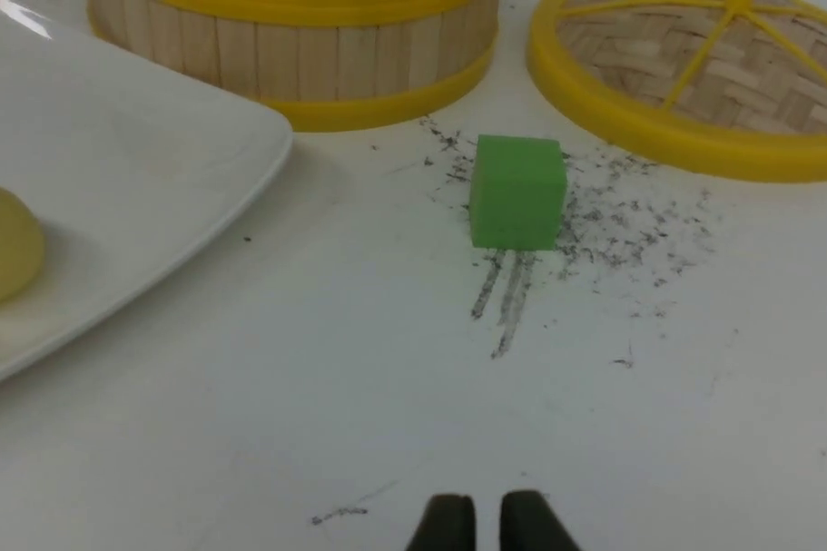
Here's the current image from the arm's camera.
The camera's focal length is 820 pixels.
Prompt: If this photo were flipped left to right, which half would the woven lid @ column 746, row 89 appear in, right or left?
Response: Left

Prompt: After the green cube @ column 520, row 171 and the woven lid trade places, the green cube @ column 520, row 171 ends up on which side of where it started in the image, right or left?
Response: Right

